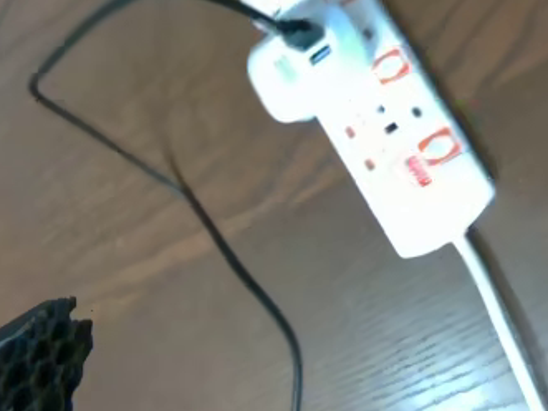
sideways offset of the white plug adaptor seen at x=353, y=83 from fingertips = 0.6 in to the right
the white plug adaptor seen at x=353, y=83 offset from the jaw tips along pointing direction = 8.6 in
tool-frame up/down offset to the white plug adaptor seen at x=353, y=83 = 1.3 in down
